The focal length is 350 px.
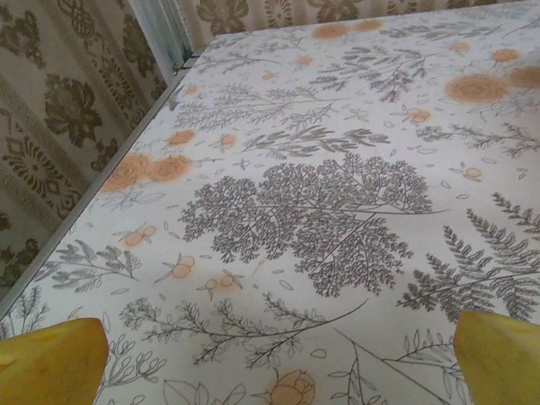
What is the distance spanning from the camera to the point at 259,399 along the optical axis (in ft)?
0.484

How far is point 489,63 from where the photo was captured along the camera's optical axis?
28.1 centimetres

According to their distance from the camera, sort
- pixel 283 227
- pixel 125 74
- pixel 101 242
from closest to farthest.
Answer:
pixel 283 227, pixel 101 242, pixel 125 74

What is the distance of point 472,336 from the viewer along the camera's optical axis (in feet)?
0.281

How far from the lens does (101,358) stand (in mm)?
94

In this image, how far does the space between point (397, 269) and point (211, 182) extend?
0.139 m

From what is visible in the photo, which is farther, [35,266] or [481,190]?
[35,266]

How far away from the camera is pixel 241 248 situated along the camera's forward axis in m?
0.205

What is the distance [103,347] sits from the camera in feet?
0.313

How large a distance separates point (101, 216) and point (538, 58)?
353 mm

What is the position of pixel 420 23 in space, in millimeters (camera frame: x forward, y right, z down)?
(350, 153, -181)

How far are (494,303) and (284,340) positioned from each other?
9.6 centimetres

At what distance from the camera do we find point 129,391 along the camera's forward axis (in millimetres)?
161

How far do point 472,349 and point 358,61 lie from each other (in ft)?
0.962

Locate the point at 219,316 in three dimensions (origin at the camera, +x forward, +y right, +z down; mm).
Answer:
(178, -26, 58)

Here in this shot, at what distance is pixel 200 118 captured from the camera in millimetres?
314

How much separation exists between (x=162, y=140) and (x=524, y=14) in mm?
350

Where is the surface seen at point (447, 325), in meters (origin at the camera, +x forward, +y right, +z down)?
(0.152, 0.078, 0.054)

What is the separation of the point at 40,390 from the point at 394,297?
0.467ft

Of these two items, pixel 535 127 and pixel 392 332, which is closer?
pixel 392 332

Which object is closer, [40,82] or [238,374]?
[238,374]

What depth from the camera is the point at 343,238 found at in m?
0.195

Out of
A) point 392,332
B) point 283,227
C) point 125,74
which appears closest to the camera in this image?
point 392,332
